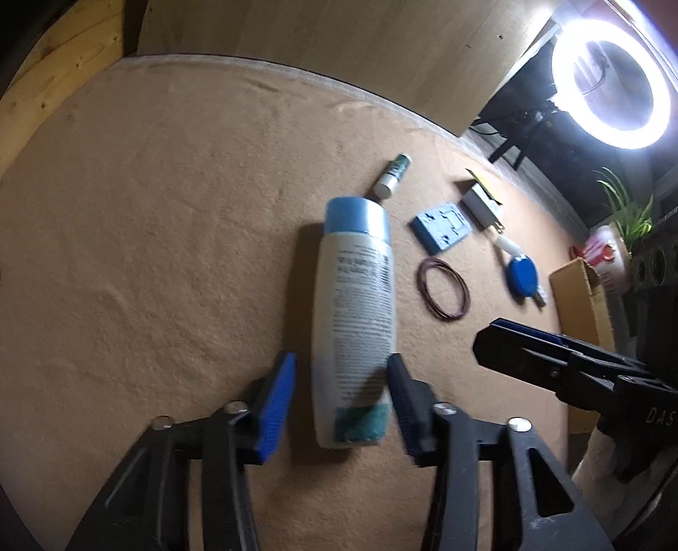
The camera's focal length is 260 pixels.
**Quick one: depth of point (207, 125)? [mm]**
171

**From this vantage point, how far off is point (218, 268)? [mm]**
139

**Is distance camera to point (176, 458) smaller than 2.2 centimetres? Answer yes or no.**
no

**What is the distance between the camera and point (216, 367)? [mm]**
121

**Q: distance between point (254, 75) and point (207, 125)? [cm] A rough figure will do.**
13

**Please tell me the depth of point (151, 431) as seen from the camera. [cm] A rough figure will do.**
6

